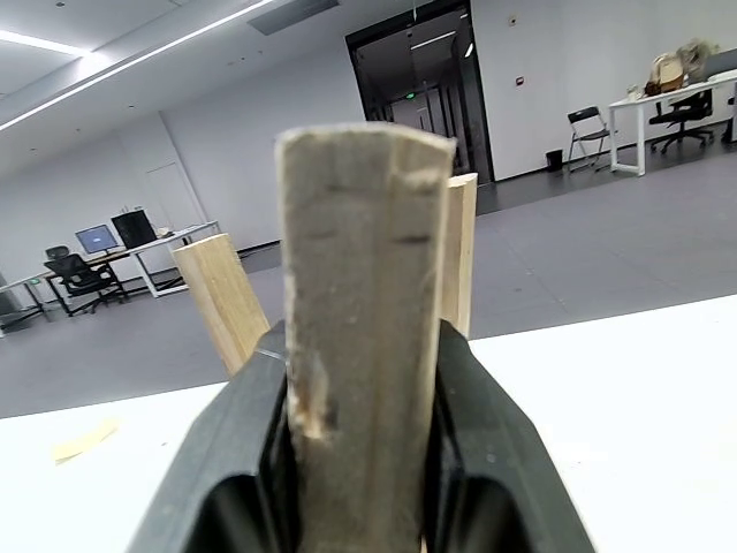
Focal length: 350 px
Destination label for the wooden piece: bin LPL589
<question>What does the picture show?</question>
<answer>A gripper holds a piece of wood over a white surface, with more wooden pieces behind it and an office with desks and chairs in the background.</answer>
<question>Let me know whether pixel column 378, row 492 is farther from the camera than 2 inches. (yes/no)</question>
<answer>yes</answer>
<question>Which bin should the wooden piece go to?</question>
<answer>Bin LPL589</answer>
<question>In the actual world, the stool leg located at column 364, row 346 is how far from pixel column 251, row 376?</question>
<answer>Roughly 1.0 inches in a straight line.</answer>
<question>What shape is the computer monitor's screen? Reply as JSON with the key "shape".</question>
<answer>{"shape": "rectangular"}</answer>
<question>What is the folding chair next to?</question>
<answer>The folding chair is next to a white desk.</answer>
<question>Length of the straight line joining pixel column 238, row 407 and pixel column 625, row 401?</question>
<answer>approx 13.2 inches</answer>
